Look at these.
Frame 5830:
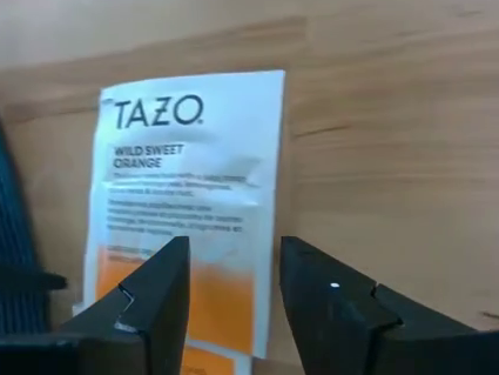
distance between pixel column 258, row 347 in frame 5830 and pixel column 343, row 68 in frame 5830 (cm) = 8.2
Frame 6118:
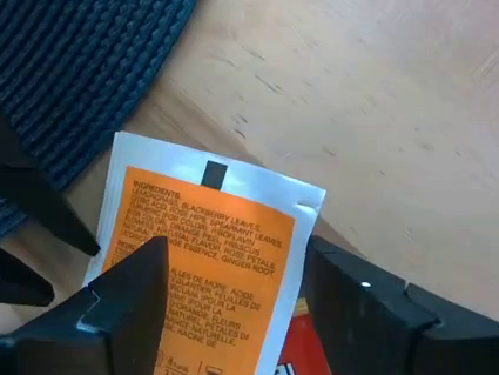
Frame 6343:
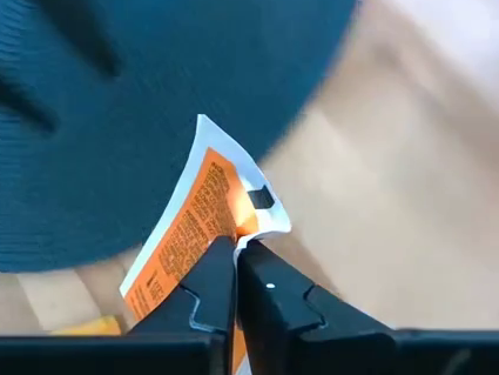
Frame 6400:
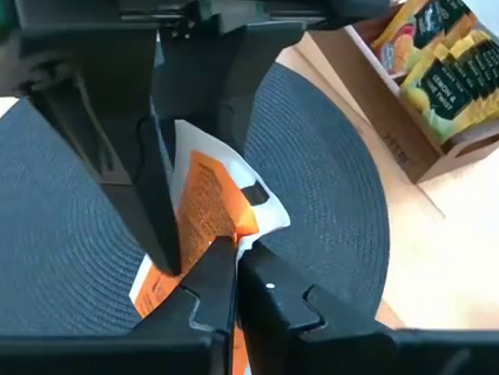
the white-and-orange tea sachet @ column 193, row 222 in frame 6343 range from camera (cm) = 12.3
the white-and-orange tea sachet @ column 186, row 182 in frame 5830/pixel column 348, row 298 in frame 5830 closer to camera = pixel column 348, row 298 in frame 5830
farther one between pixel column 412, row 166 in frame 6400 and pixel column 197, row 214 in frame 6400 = pixel column 412, row 166 in frame 6400
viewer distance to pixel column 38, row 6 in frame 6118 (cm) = 12.1
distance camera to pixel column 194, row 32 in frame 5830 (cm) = 11.9
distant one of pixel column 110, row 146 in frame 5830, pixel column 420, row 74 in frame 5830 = pixel column 110, row 146 in frame 5830
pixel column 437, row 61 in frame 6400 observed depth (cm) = 31.3
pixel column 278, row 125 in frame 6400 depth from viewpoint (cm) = 36.9
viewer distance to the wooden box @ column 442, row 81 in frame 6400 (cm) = 31.0
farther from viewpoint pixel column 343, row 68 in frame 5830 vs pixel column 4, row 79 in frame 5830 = pixel column 4, row 79 in frame 5830
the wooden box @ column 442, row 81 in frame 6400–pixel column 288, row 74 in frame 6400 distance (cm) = 14.4
